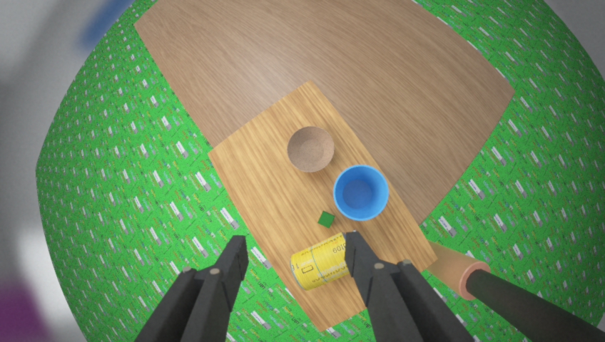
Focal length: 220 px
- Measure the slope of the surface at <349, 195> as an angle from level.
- 0°
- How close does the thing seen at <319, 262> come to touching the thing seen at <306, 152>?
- 120 mm
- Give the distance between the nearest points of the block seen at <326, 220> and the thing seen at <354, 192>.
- 24 mm
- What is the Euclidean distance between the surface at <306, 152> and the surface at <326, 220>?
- 140 mm
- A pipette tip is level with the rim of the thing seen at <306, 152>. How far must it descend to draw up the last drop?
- 26 mm
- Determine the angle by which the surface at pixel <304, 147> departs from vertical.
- 89°
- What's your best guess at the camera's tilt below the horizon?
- 78°
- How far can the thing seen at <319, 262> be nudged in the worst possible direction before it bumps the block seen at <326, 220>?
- 16 mm
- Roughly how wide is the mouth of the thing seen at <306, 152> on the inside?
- 88 mm
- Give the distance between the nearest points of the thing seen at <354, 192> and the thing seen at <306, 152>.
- 41 mm
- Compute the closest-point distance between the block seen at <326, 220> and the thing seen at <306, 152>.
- 74 mm
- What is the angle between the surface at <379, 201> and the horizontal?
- 80°
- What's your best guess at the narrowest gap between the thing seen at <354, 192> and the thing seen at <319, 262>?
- 35 mm
